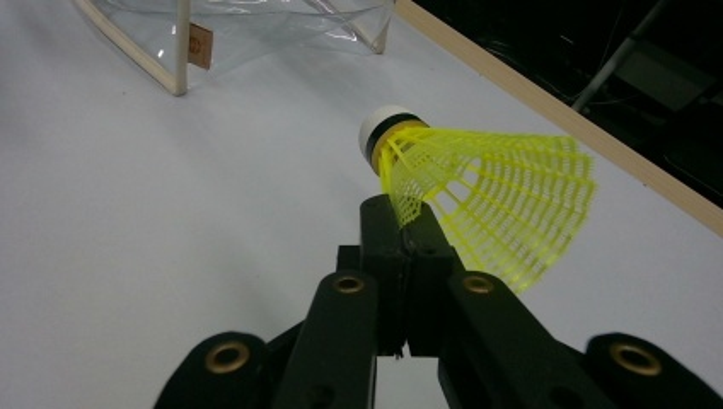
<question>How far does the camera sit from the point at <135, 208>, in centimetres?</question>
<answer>The point at <135, 208> lies at roughly 23.3 centimetres from the camera.</answer>
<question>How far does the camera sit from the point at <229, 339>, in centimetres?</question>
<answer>The point at <229, 339> lies at roughly 6.0 centimetres from the camera.</answer>
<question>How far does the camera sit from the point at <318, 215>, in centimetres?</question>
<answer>The point at <318, 215> lies at roughly 25.8 centimetres from the camera.</answer>
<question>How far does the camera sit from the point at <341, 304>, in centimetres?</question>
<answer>The point at <341, 304> lies at roughly 6.6 centimetres from the camera.</answer>
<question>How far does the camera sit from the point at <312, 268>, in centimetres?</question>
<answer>The point at <312, 268> lies at roughly 23.2 centimetres from the camera.</answer>
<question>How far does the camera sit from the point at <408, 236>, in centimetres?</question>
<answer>The point at <408, 236> lies at roughly 8.6 centimetres from the camera.</answer>
